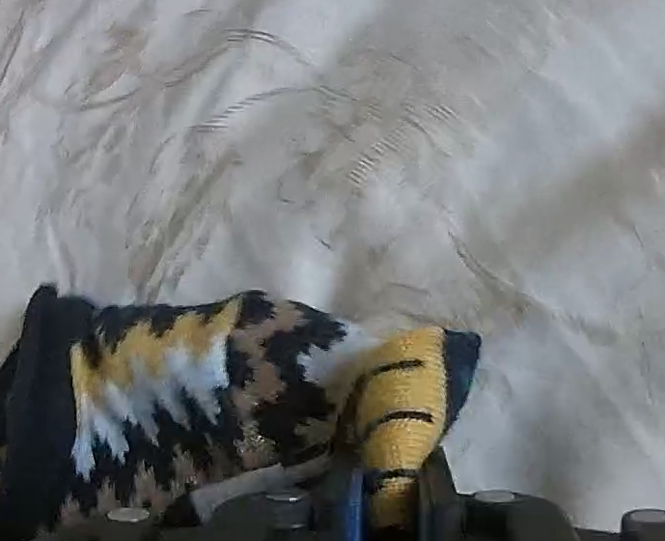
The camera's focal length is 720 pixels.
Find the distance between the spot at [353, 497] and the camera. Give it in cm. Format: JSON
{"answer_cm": 10.6}
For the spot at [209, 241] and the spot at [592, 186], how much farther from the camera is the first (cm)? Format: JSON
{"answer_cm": 5.2}
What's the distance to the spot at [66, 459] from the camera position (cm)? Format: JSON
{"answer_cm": 19.2}
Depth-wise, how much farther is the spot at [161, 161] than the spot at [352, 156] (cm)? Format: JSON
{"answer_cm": 4.1}
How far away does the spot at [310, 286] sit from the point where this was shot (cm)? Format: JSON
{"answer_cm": 17.9}
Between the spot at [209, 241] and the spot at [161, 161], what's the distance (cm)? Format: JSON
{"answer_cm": 4.3}
